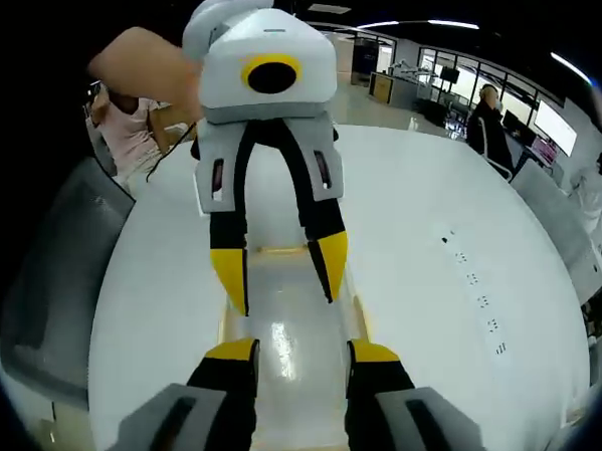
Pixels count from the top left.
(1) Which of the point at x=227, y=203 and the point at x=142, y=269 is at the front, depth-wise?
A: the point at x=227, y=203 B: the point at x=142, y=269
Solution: A: the point at x=227, y=203
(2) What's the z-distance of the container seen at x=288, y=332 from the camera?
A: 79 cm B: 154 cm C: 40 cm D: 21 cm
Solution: D: 21 cm
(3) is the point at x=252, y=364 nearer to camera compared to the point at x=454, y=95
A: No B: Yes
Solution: B: Yes
